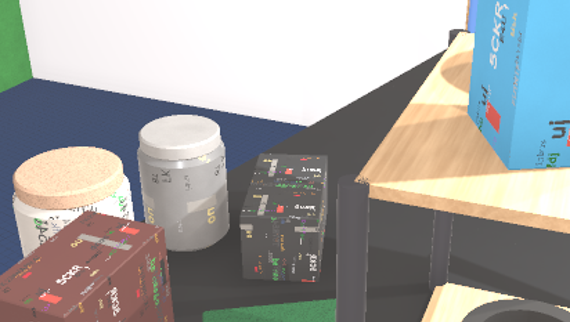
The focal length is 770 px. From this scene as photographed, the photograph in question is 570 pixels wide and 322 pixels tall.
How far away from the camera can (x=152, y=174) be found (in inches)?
28.30

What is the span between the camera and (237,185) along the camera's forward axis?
87.4 cm

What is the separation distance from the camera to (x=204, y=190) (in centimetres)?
72.6

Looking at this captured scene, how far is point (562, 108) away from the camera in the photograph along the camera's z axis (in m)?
0.369

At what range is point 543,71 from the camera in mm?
359

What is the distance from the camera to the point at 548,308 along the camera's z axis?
22.60 inches
